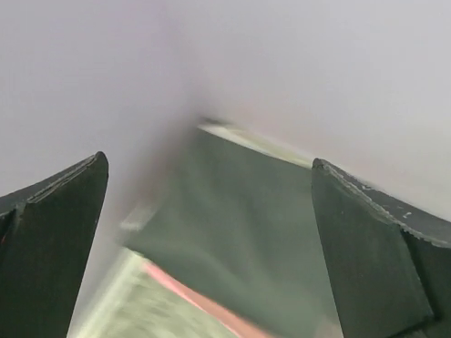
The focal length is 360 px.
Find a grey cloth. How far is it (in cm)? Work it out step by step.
Location: (233, 229)
Opposite edges: (222, 304), (300, 166)
Apparent span = √((300 - 222)² + (304 - 166)²) = 159 px
Actual span ≈ 20.1 cm
Distance from the camera = focal length × actual span / apparent span = 360 × 20.1 / 159 = 45.5 cm
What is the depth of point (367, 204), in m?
0.10
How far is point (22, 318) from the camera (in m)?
0.09
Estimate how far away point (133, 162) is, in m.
0.50
